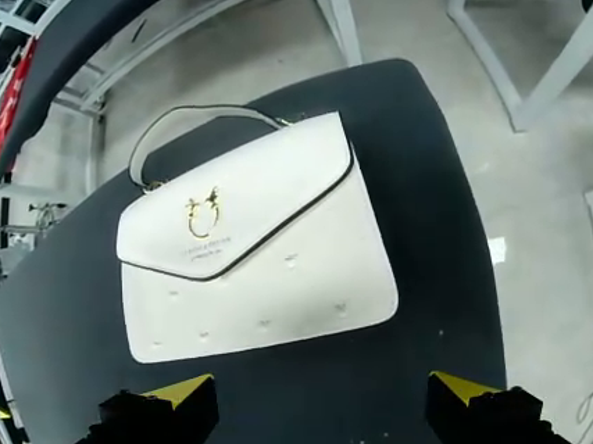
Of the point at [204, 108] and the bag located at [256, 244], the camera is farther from the point at [204, 108].
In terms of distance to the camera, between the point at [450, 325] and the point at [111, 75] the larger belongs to the point at [111, 75].
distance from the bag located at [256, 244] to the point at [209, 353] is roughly 7.6 cm
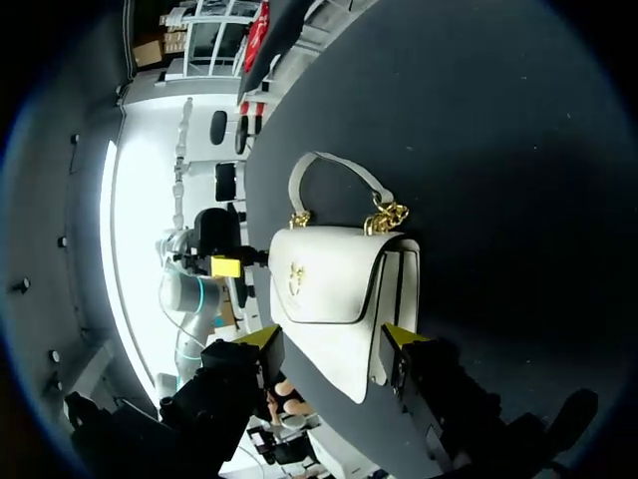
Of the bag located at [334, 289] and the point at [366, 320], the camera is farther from the bag located at [334, 289].
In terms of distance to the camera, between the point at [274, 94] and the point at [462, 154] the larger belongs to the point at [274, 94].
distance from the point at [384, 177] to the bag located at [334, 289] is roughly 10.2 cm
